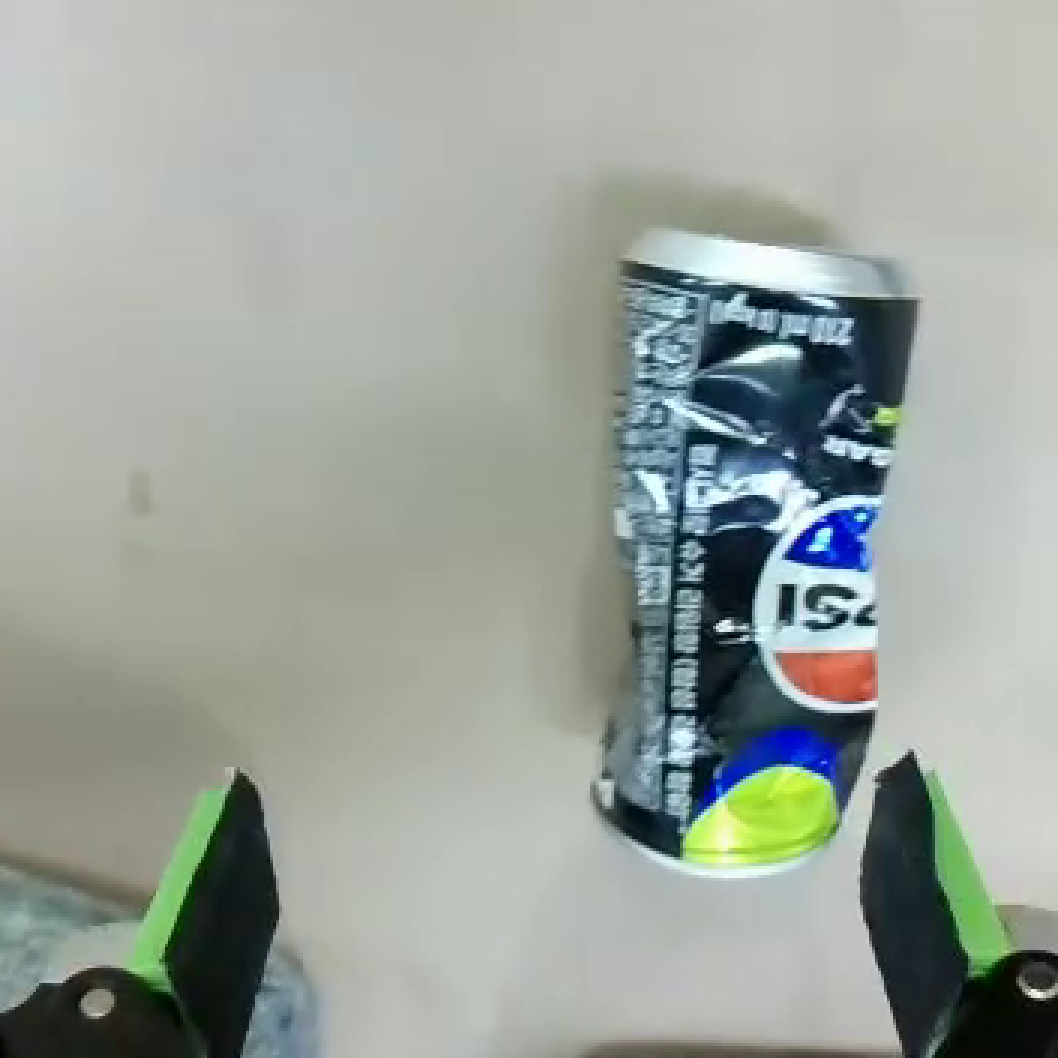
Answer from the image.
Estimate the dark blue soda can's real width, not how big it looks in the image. 4.4cm.
